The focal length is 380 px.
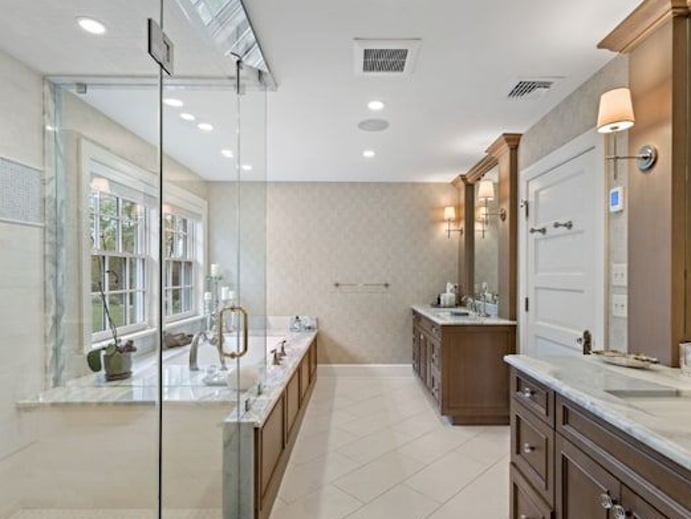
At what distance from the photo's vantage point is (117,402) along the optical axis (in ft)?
6.08

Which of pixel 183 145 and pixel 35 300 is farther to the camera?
pixel 183 145

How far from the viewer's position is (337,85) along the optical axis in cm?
255

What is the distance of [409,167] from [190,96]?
114 inches

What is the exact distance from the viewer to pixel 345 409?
3781 mm

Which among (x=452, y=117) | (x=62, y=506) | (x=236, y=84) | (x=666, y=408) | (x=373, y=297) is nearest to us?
(x=666, y=408)

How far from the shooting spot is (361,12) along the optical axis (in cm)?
183

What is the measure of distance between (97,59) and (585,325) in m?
3.03

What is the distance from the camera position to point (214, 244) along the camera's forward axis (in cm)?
225

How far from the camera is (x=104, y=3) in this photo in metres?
1.68

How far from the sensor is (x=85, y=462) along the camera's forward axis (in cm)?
181

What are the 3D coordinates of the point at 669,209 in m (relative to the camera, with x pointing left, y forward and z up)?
(-1.42, 1.63, 0.22)

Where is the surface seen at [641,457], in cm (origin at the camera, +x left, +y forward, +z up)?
(-80, 99, -53)

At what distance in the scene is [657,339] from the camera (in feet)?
5.56

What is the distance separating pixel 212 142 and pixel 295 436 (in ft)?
7.26

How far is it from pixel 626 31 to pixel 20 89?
8.95ft

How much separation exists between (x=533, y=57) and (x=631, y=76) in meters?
0.51

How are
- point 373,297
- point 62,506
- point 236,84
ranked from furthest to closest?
1. point 373,297
2. point 236,84
3. point 62,506

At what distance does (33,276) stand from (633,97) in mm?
2931

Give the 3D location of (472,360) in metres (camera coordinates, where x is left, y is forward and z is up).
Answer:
(-1.15, 3.37, -0.91)

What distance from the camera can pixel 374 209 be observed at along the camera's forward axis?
5.08 metres

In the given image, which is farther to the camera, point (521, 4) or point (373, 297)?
point (373, 297)

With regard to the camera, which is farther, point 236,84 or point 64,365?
point 236,84
